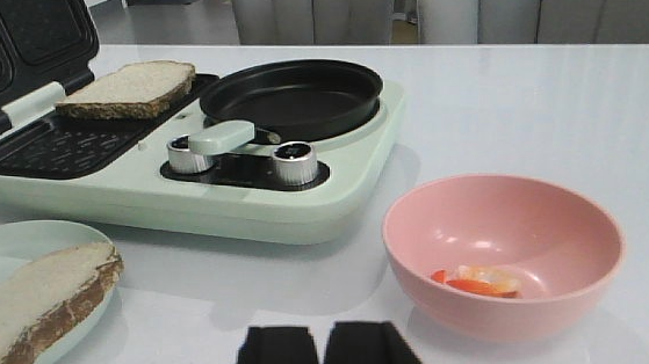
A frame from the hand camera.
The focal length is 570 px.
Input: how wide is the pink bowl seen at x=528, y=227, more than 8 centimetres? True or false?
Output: True
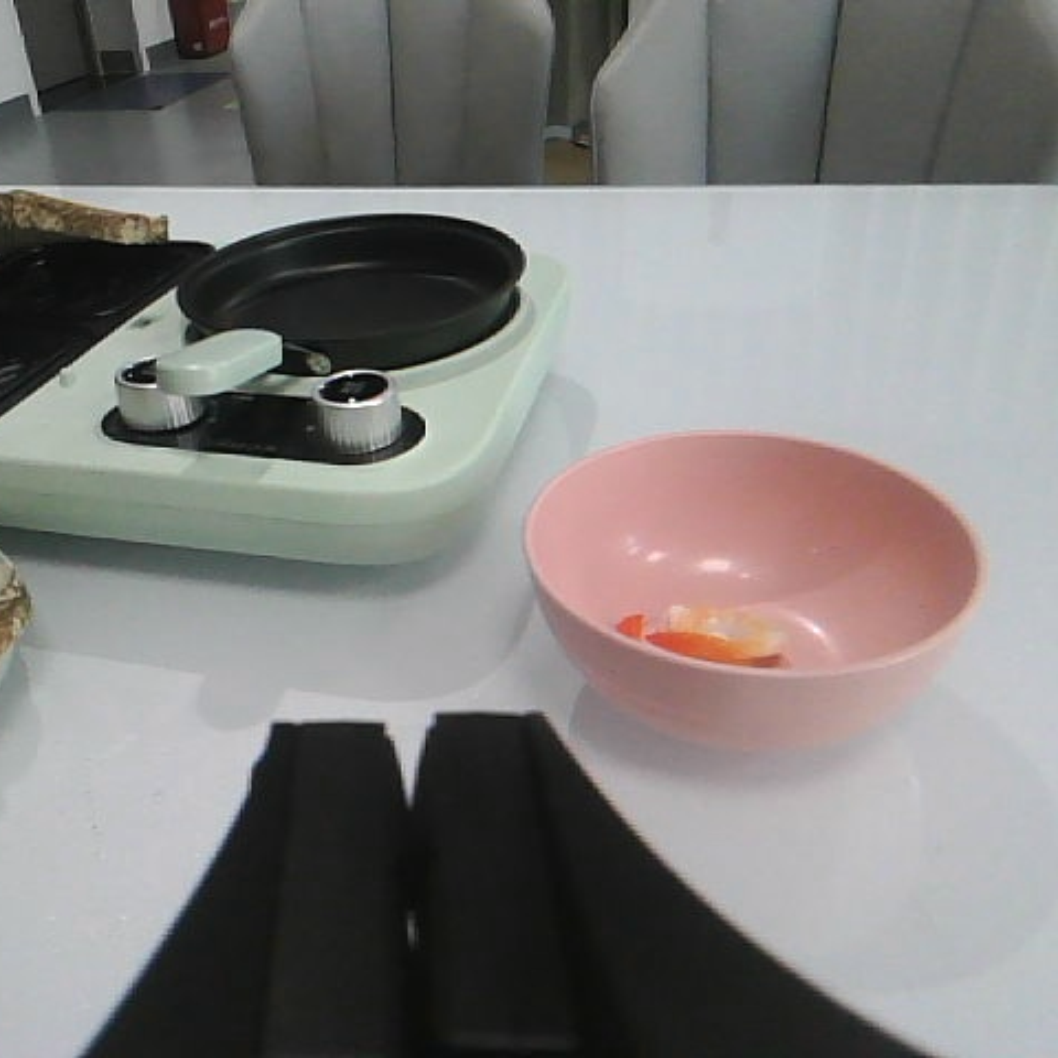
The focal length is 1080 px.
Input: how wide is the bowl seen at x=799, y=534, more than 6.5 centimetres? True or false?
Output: True
